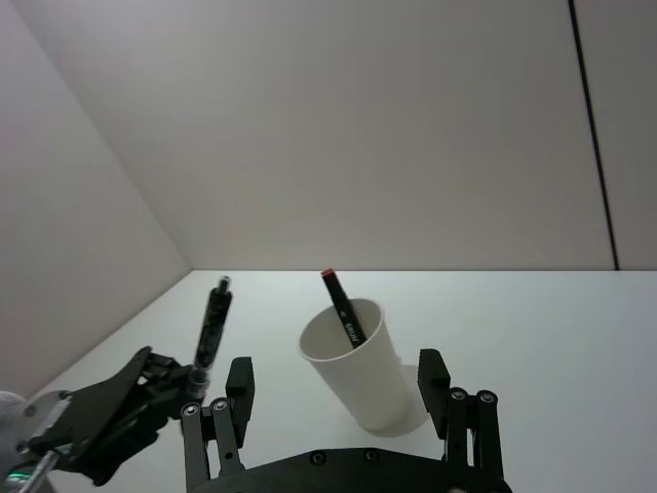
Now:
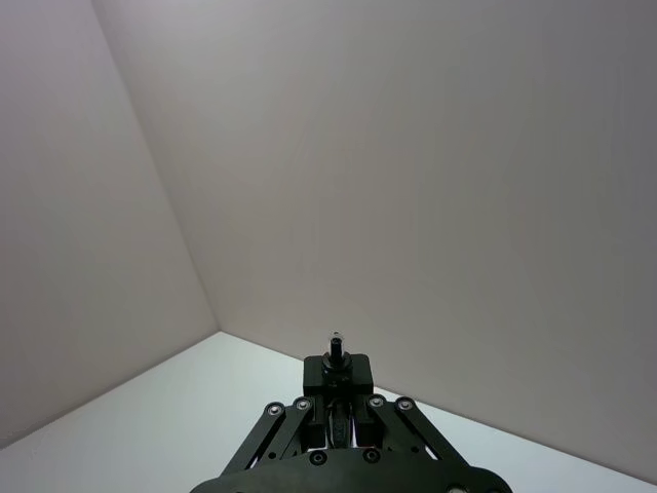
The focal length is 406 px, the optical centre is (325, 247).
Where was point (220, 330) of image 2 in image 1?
[193, 269]
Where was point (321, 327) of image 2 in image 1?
[282, 236]
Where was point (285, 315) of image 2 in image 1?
[250, 236]
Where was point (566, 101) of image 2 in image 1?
[419, 15]
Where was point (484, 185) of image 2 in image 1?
[379, 87]
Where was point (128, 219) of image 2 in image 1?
[86, 182]
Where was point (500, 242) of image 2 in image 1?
[398, 128]
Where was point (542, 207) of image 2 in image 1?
[419, 95]
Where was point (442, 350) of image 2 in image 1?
[376, 224]
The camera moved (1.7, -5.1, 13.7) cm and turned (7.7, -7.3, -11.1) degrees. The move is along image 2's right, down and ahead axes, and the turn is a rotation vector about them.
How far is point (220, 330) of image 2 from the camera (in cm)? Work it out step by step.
Match in image 1: (193, 269)
Lens distortion: small
Without the rotation = (193, 269) rotated by (-7.7, 7.3, 11.1) degrees = (240, 302)
Parallax in y = 302 - 330 = -28 px
Pixels from centre = 302 - 247 = 55 px
Depth = (focal length * move down - pixels from centre * move ahead) / parallax = (406 * (-5.1) - 55 * 13.7) / (-28) = (-2070.6 - 753.5) / (-28) = -2824.1 / (-28) = 100.9 cm
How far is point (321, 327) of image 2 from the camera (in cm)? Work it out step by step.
Match in image 1: (282, 236)
Lens distortion: small
Without the rotation = (282, 236) rotated by (-7.7, 7.3, 11.1) degrees = (331, 287)
Parallax in y = 287 - 327 = -40 px
Pixels from centre = 287 - 247 = 40 px
Depth = (focal length * move down - pixels from centre * move ahead) / parallax = (406 * (-5.1) - 40 * 13.7) / (-40) = (-2070.6 - 548) / (-40) = -2618.6 / (-40) = 65.5 cm
